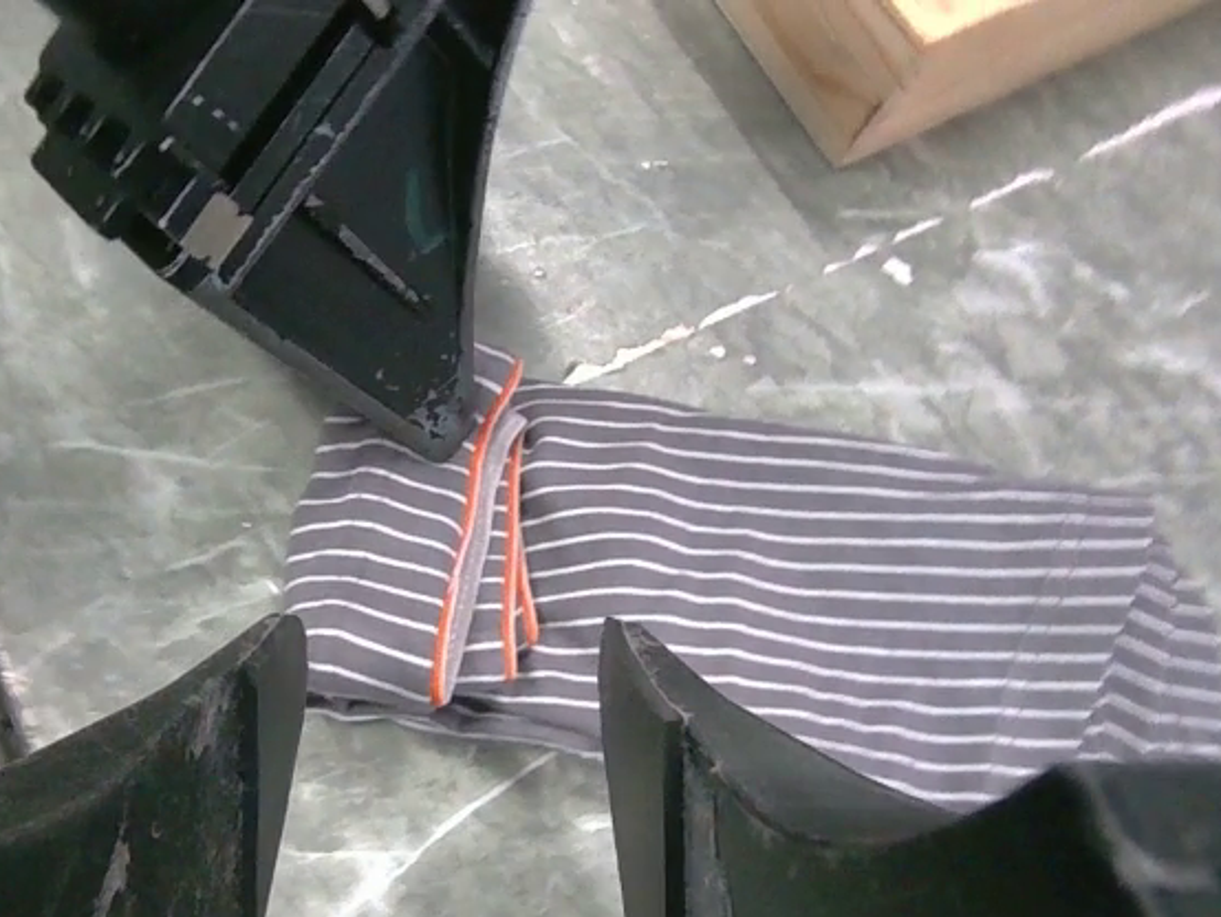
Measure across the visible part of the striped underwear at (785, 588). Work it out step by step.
True size ≈ 22.5 cm
Endpoints: (296, 515), (1220, 654)
Apparent size = √((1220 − 296)² + (654 − 515)²) = 934 px
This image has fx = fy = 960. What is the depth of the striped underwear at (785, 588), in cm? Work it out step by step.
Depth = focal length × true size / apparent size = 960 × 22.5 / 934 = 23.1 cm
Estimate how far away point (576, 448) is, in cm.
22.6
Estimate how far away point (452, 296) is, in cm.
19.6
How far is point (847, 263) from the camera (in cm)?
26.5
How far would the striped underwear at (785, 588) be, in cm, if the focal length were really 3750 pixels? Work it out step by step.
Depth = focal length × true size / apparent size = 3750 × 22.5 / 934 = 90.3 cm
